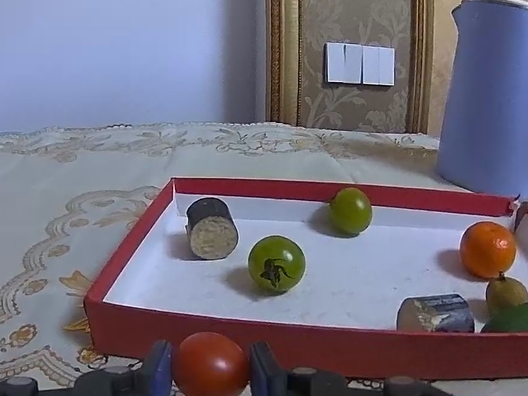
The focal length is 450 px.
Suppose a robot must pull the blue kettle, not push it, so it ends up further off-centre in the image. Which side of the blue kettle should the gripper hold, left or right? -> right
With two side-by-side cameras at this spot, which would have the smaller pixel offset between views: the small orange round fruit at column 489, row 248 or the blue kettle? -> the blue kettle
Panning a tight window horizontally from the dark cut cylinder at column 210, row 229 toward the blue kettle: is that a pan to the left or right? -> right
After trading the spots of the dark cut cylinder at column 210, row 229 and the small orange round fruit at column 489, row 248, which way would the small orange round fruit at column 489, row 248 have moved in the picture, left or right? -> left
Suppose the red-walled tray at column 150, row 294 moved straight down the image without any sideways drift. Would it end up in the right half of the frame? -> no
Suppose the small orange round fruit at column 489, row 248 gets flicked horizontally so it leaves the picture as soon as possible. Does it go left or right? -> right
